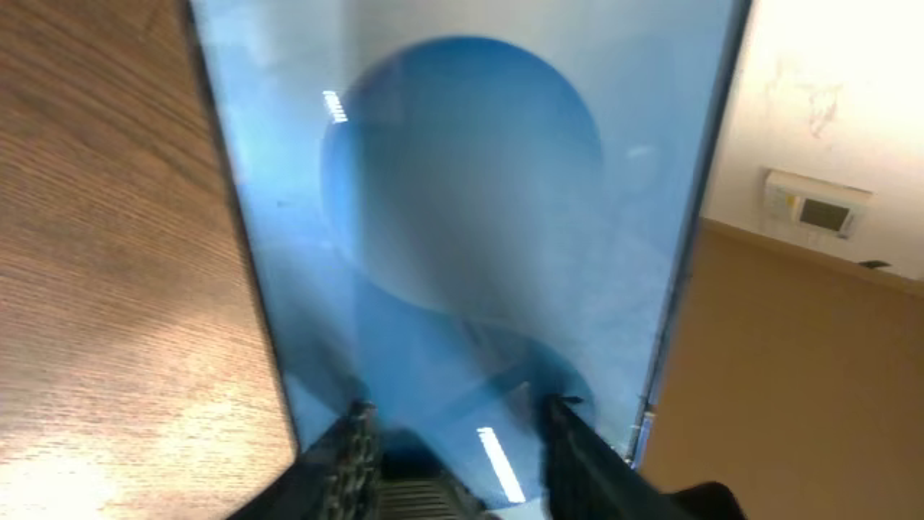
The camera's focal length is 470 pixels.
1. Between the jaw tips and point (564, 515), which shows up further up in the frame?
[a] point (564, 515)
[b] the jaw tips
b
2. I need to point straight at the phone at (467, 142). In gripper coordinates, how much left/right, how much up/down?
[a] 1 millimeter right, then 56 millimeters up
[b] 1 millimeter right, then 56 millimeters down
a
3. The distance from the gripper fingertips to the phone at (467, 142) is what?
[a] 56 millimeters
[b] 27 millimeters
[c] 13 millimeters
a
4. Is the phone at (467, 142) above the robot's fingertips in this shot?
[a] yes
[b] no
a
